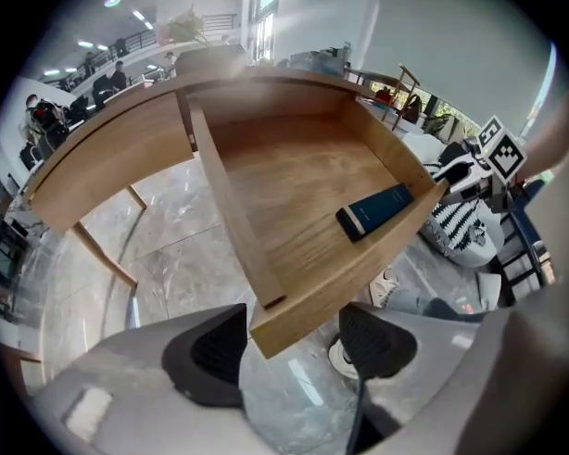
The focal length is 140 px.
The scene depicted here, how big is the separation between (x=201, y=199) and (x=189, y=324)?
645 mm

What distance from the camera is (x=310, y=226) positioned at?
161mm

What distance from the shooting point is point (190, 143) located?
19.1cm

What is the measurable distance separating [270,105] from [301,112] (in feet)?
0.255

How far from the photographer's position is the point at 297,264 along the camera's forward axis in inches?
5.51

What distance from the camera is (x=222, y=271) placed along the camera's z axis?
0.408 meters

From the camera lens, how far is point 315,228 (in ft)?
0.529

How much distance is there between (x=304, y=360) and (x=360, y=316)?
36.2 centimetres

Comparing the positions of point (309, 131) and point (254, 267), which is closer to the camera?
point (254, 267)

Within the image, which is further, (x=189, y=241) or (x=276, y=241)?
(x=189, y=241)

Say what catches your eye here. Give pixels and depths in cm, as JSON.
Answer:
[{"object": "blue box", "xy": [373, 212], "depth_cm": 16.3}]

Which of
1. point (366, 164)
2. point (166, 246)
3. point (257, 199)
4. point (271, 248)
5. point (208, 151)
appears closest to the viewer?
point (208, 151)

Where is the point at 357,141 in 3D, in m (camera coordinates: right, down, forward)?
(0.161, -0.196, 0.266)

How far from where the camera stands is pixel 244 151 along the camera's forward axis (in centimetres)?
19.5

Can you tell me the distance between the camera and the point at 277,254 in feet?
0.466

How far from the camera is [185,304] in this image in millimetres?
336

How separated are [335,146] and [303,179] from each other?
12.2 cm

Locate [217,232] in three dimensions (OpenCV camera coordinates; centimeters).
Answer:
(-24.6, 1.5, 48.9)
